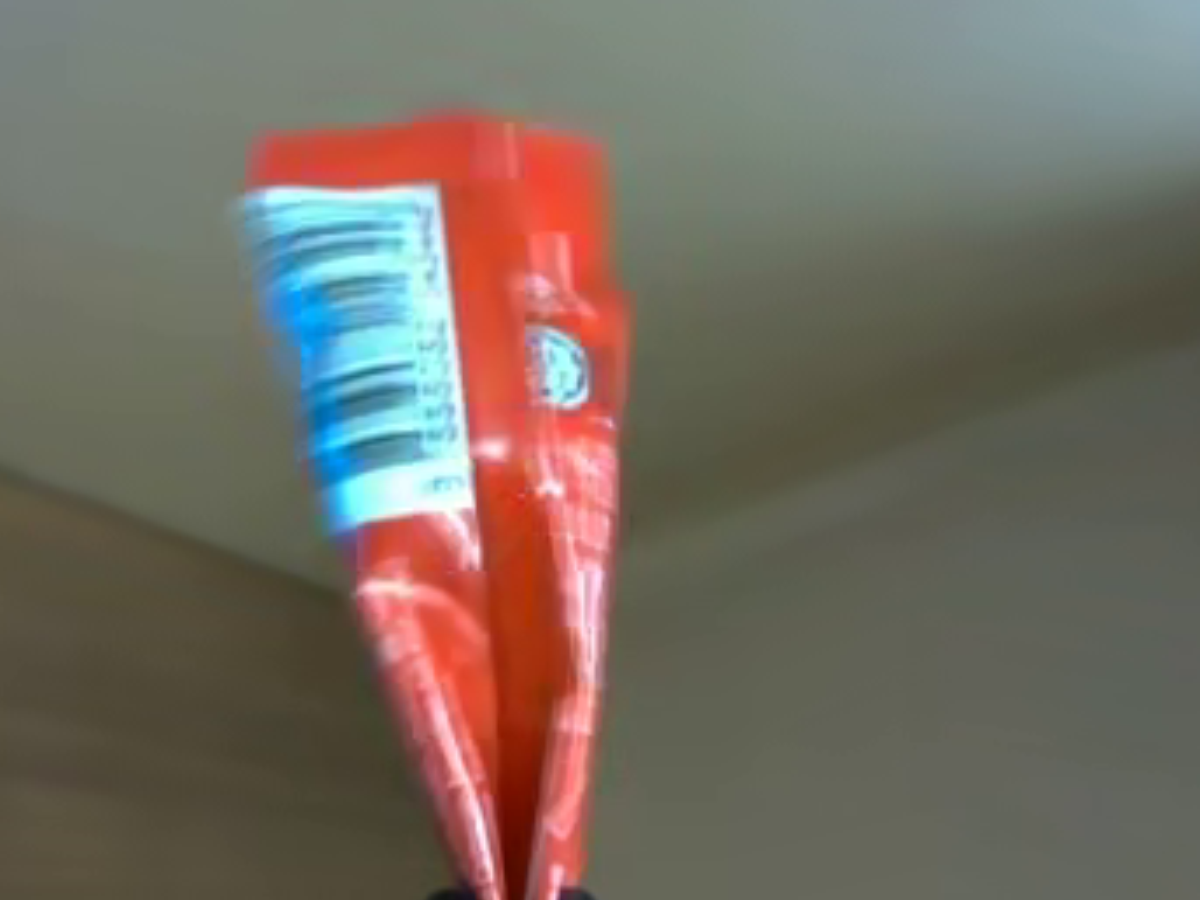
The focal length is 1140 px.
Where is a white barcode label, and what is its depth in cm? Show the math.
Position in the image: (358, 358)
Edges: (336, 190), (419, 512)
Apparent size = √((419 - 336)² + (512 - 190)²) = 333 px
True size ≈ 2.9 cm
Distance = focal length · true size / apparent size = 1140 · 2.9 / 333 = 9.9 cm
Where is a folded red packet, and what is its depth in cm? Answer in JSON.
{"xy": [460, 495], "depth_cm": 9.3}
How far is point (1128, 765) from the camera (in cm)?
55.3
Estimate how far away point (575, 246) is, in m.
0.101
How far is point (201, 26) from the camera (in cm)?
28.4
